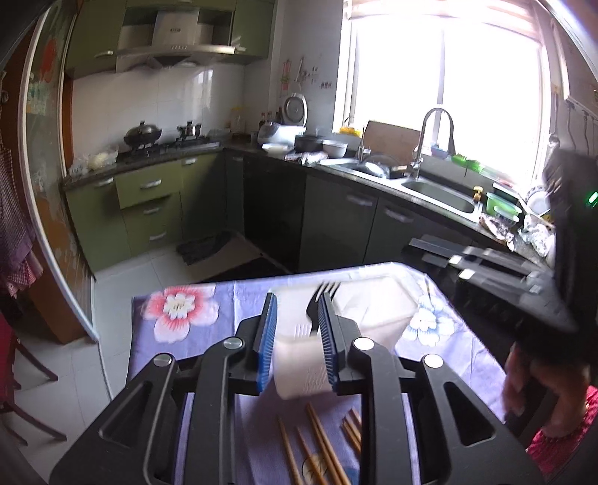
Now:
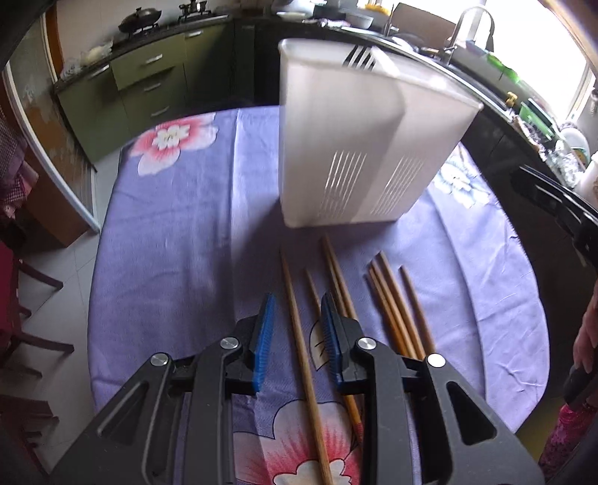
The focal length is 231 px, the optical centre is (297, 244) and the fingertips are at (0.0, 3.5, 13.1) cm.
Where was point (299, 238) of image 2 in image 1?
[290, 406]
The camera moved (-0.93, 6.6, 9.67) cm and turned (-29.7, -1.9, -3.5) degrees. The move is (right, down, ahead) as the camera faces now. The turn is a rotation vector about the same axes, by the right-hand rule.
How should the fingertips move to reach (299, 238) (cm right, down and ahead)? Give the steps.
Match in image 1: (290, 406)
Lens distortion: too large to triangulate
Estimated depth: about 22.0 cm
Right of the camera = (x - centre x) * depth / focal length = (299 - 297) * 22.0 / 231 = 0.2 cm
Down from the camera = (y - centre y) * depth / focal length = (238 - 244) * 22.0 / 231 = -0.6 cm
From the fingertips = (right, down, depth) - fingertips = (0.2, -0.6, 22.0) - (0.0, 3.5, 13.1) = (0.2, -4.1, 8.9) cm
Is that point where the fingertips would close? no
